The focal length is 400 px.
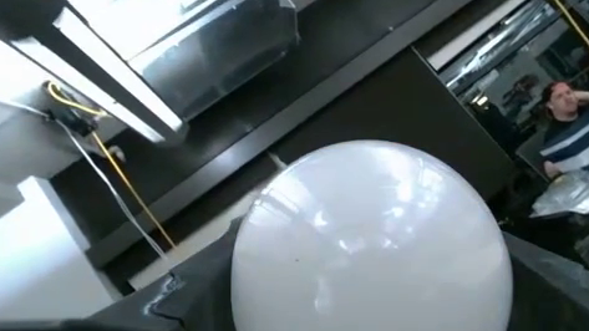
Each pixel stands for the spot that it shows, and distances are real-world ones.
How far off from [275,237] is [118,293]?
301.3 cm

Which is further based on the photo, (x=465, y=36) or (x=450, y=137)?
(x=465, y=36)

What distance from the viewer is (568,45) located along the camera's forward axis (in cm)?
370.3

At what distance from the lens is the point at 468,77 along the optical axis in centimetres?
371.5

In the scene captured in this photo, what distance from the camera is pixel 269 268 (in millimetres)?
77

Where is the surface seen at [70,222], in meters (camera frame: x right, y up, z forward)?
(-1.488, -0.378, 2.784)

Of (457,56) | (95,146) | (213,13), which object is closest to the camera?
(213,13)

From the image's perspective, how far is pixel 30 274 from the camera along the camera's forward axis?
2.592 metres

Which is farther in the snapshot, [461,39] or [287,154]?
[461,39]

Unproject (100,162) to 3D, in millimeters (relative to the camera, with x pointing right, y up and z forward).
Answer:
(-1402, 22, 3022)

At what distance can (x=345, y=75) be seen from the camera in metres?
3.365

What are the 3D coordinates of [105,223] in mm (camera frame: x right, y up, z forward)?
(-1322, -407, 2918)

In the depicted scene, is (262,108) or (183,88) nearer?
(183,88)

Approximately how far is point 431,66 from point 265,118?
5.228 feet

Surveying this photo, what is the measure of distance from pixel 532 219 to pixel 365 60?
1.834 metres

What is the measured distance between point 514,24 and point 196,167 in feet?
10.694

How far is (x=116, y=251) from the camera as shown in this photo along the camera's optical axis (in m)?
2.819

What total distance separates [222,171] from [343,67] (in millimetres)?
1320

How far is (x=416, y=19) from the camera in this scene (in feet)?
11.773

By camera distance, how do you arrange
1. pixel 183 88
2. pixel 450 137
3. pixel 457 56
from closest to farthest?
pixel 183 88 < pixel 450 137 < pixel 457 56

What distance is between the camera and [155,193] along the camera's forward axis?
118.75 inches

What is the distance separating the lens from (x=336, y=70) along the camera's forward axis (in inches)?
133.55

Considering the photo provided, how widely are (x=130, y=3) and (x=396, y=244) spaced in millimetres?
2059
